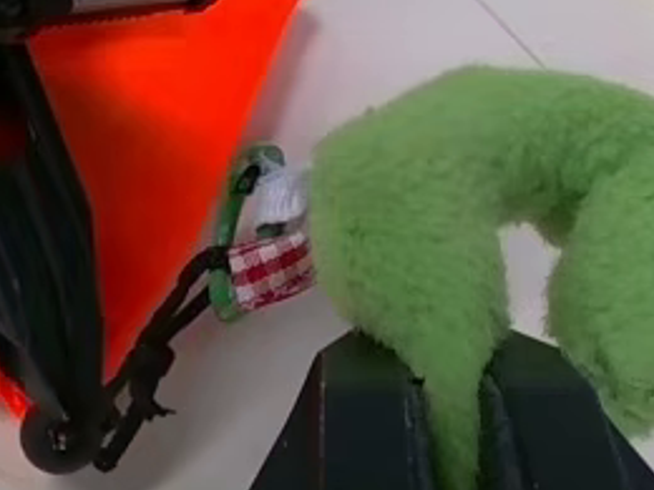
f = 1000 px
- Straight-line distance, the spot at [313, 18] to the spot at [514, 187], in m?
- 0.273 meters
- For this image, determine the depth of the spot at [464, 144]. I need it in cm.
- 9.3 centimeters
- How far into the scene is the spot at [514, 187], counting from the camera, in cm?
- 9.6 centimeters
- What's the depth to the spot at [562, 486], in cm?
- 6.7 centimeters
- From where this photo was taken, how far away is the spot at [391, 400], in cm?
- 7.4 centimeters
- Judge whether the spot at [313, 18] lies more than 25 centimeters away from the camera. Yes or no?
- yes
